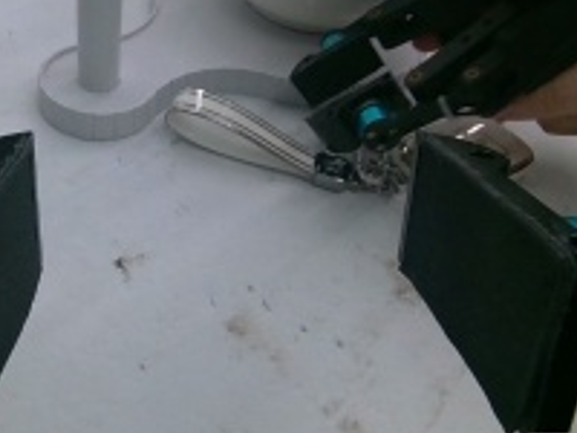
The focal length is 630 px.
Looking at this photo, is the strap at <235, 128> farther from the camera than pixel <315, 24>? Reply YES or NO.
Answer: NO
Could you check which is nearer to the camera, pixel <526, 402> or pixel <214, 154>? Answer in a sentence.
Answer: Measured from the camera, the closer of pixel <526, 402> and pixel <214, 154> is pixel <526, 402>.
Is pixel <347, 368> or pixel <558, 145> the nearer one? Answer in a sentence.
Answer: Of pixel <558, 145> and pixel <347, 368>, the one nearer the lens is pixel <347, 368>.
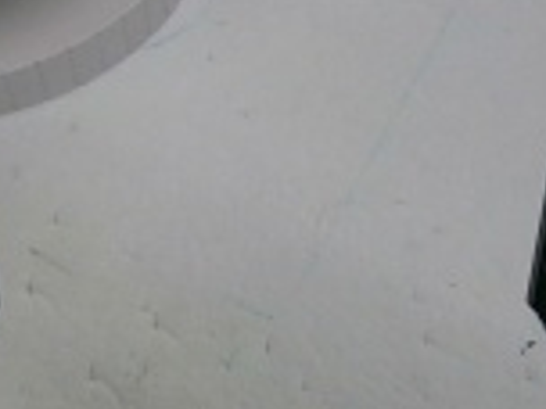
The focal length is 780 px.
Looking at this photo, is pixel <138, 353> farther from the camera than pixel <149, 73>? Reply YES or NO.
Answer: NO
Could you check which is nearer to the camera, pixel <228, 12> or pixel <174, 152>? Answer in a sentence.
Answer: Measured from the camera, the closer of pixel <228, 12> and pixel <174, 152> is pixel <174, 152>.
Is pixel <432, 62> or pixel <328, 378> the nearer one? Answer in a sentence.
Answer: Of pixel <328, 378> and pixel <432, 62>, the one nearer the lens is pixel <328, 378>.
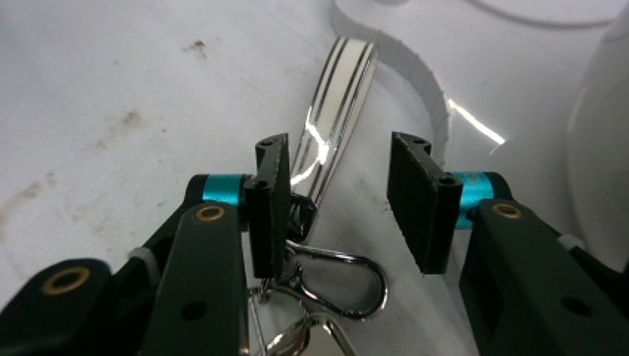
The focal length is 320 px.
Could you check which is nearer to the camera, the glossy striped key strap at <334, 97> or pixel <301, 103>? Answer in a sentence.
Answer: Measured from the camera, the closer of the glossy striped key strap at <334, 97> and pixel <301, 103> is the glossy striped key strap at <334, 97>.
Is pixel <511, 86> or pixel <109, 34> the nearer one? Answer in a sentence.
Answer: Of pixel <109, 34> and pixel <511, 86>, the one nearer the lens is pixel <511, 86>.
